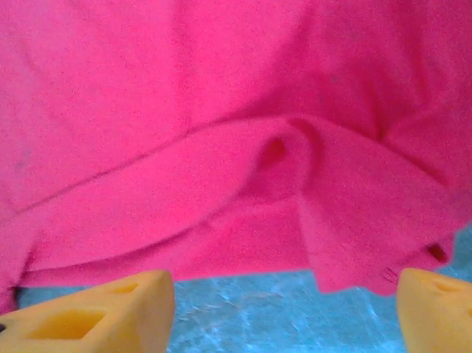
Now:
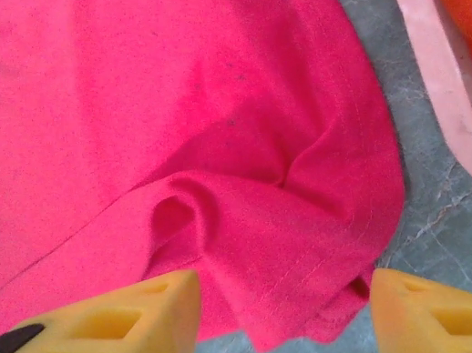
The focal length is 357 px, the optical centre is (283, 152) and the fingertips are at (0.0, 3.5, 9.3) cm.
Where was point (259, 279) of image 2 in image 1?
[345, 226]
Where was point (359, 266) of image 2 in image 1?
[441, 232]
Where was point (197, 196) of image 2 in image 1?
[309, 139]
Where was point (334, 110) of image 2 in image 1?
[444, 86]
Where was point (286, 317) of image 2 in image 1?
[362, 265]
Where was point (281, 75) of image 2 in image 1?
[397, 42]
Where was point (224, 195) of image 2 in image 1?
[334, 142]
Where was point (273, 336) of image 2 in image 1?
[345, 278]
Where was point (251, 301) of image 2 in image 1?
[331, 244]
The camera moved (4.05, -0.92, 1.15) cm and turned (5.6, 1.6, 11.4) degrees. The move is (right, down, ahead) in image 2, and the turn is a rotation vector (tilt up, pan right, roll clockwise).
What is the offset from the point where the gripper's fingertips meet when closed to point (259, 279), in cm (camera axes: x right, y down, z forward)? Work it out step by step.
Same point in image 1: (345, 226)
Lens distortion: small
Without the rotation = (345, 226) rotated by (-5.6, -1.6, -11.4) degrees = (353, 249)
Parallax in x = 353 − 259 = 94 px
Pixels from centre = 353 − 283 = 70 px
Depth = (focal length × move right − pixels from centre × move ahead) ÷ parallax = (357 × 4.05 − 70 × 1.15) ÷ 94 = (1445.85 − 80.5) ÷ 94 = 1365.35 ÷ 94 = 14.5 cm
Right of the camera = (x − centre x) × depth ÷ focal length = (259 − 283) × 14.5 ÷ 357 = -1.0 cm
Down from the camera = (y − centre y) × depth ÷ focal length = (279 − 152) × 14.5 ÷ 357 = 5.2 cm
From the fingertips = (right, down, depth) − fingertips = (-1.0, 5.2, 14.5) − (0.0, 3.5, 9.3) = (-1.0, 1.7, 5.2) cm
Between the fingers? no
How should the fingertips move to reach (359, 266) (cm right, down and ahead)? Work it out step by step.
Same point in image 1: (441, 232)
Lens distortion: small
Without the rotation = (441, 232) rotated by (-5.6, -1.6, -11.4) degrees = (449, 235)
Parallax in x = 449 − 359 = 90 px
Pixels from centre = 449 − 283 = 166 px
Depth = (focal length × move right − pixels from centre × move ahead) ÷ parallax = (357 × 4.05 − 166 × 1.15) ÷ 90 = (1445.85 − 190.9) ÷ 90 = 1254.95 ÷ 90 = 13.9 cm
Right of the camera = (x − centre x) × depth ÷ focal length = (359 − 283) × 13.9 ÷ 357 = 3.0 cm
Down from the camera = (y − centre y) × depth ÷ focal length = (266 − 152) × 13.9 ÷ 357 = 4.4 cm
From the fingertips = (right, down, depth) − fingertips = (3.0, 4.4, 13.9) − (0.0, 3.5, 9.3) = (3.0, 0.9, 4.6) cm
Between the fingers? no
